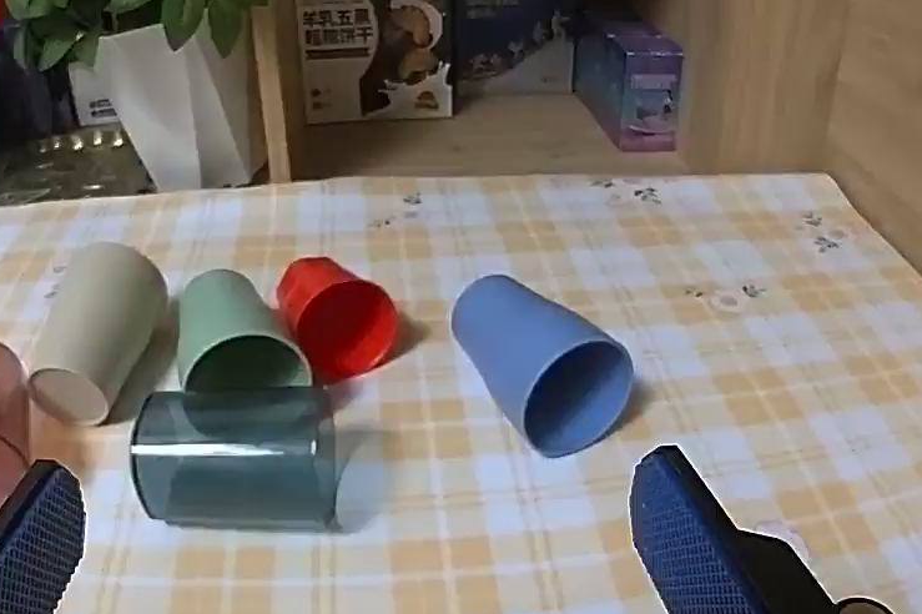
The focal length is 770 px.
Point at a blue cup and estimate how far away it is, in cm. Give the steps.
Pixel: (574, 399)
Opposite edges: (467, 287), (610, 429)
Apparent size = √((610 − 467)² + (429 − 287)²) = 202 px
Actual size ≈ 11.9 cm
Distance = focal length × actual size / apparent size = 770 × 11.9 / 202 = 45.4 cm
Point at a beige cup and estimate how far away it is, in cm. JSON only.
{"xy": [110, 303], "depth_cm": 45.7}
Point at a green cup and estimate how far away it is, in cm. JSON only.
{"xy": [235, 343], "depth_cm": 43.8}
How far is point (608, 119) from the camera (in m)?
0.821
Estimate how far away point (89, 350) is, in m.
0.430
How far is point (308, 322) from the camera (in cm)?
47.8
